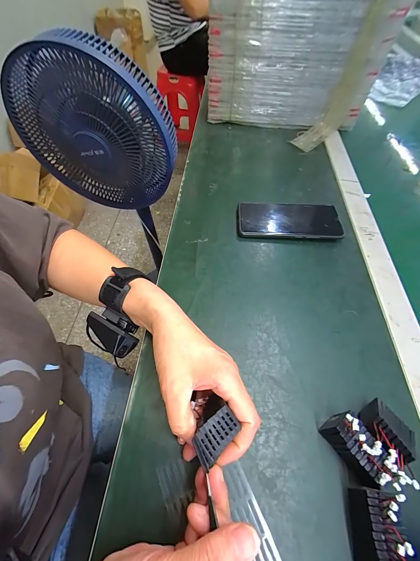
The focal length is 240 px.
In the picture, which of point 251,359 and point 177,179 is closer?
point 251,359

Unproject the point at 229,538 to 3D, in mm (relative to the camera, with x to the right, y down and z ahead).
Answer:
(12, 158, 144)

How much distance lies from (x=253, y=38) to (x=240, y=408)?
598 millimetres

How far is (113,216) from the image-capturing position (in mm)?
1333

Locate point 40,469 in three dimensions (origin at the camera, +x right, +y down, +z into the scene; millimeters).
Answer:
(-174, 194, 242)

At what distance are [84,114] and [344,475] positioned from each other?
60.8 cm

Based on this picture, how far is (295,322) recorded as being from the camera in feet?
0.97

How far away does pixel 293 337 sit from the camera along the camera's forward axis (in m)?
0.28

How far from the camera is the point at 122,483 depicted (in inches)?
8.30

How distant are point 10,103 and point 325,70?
23.41 inches

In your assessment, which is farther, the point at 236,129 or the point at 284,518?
the point at 236,129

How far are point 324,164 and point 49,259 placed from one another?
1.700 ft

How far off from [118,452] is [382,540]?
0.22 metres

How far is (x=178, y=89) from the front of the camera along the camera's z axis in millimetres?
1353

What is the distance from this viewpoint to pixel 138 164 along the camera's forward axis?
485 millimetres

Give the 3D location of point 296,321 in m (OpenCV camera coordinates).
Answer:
(0.108, 0.051, 0.296)

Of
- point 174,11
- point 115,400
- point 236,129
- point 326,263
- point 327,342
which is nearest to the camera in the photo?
point 327,342

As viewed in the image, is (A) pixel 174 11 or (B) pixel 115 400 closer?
(B) pixel 115 400

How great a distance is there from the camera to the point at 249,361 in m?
0.27

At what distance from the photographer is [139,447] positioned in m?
0.22

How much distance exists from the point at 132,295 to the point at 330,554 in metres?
0.28

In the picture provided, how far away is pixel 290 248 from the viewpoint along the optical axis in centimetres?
36.2

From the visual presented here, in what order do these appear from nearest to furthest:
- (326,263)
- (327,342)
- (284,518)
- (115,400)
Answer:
1. (284,518)
2. (327,342)
3. (326,263)
4. (115,400)
